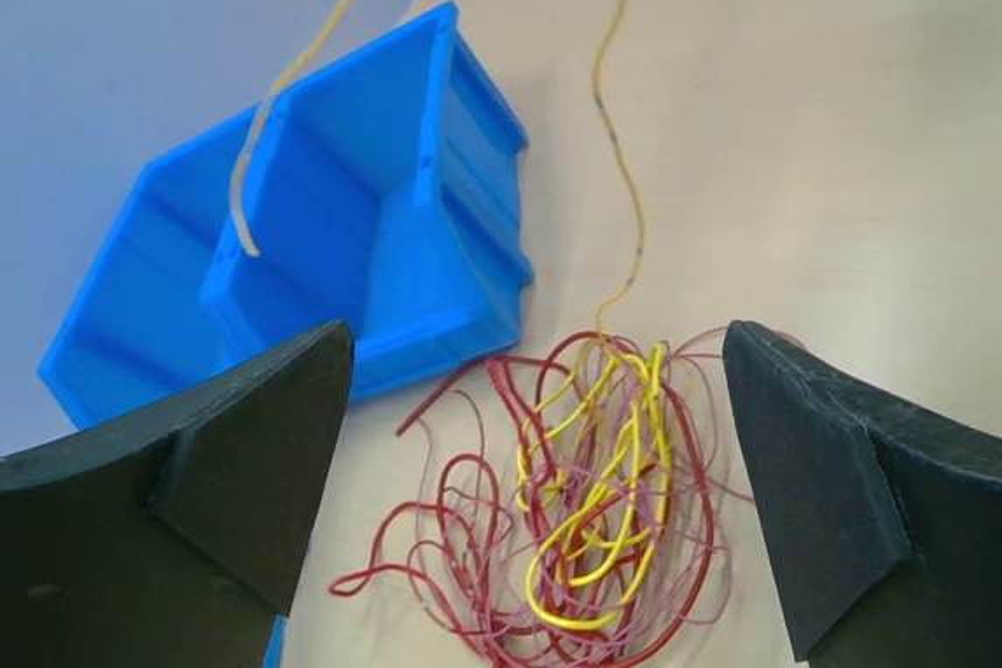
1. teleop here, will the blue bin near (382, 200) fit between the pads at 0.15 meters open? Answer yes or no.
No.
